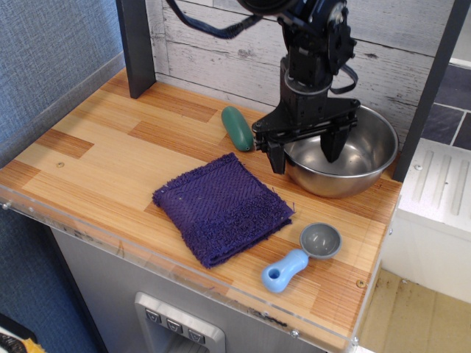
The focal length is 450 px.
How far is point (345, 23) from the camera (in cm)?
32.9
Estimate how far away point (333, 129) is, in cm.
42.5
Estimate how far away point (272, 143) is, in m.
0.41
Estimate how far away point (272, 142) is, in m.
0.41
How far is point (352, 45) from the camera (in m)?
0.36
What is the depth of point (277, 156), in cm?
42.9
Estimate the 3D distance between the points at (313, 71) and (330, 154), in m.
0.12
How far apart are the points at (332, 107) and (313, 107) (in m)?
0.03
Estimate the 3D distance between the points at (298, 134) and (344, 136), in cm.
4.5
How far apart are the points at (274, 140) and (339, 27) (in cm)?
12.3
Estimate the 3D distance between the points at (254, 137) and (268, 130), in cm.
1.5
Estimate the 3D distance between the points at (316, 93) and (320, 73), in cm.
1.8
